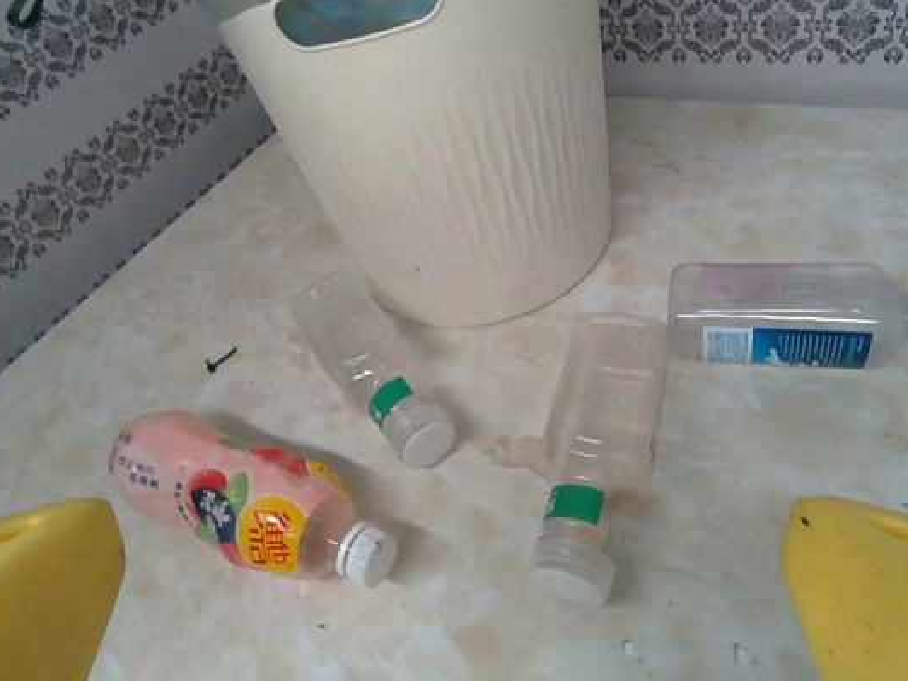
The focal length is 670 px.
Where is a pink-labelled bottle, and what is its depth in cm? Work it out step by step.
Location: (273, 509)
Endpoints: (231, 563), (274, 448)
Apparent size = √((274 - 231)² + (563 - 448)²) = 123 px
Physical size ≈ 6.7 cm
Distance = focal length · physical size / apparent size = 670 · 6.7 / 123 = 36.5 cm
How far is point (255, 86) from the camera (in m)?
0.418
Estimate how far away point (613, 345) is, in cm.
40.9
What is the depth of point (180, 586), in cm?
41.8
